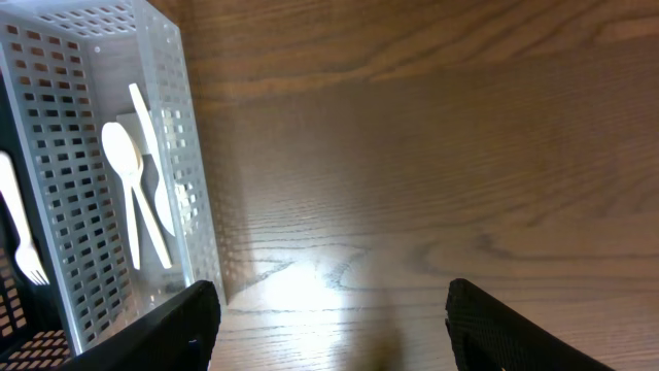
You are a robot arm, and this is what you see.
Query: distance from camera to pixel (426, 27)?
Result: 0.330 m.
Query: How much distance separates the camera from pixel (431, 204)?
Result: 0.362 m.
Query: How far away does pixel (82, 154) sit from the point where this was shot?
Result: 0.335 m.
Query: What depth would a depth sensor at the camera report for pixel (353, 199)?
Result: 0.364 m.
